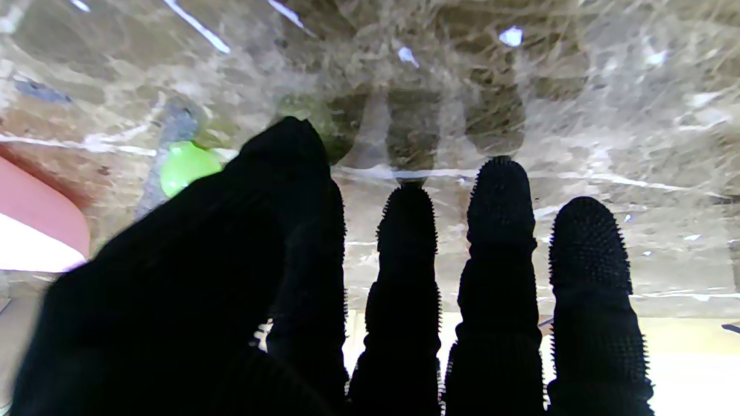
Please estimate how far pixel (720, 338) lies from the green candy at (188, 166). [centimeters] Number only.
44.4

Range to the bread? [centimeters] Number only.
not visible

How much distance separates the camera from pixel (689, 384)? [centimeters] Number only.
33.6

